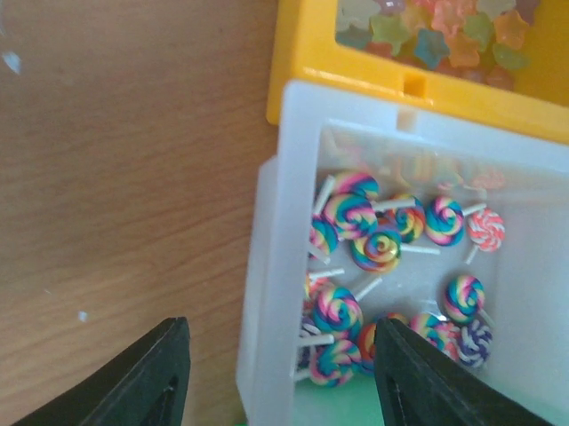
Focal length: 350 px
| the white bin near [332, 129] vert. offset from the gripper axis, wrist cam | Up by 5 cm. |
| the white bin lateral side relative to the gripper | Right. |
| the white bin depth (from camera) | 10 cm. |
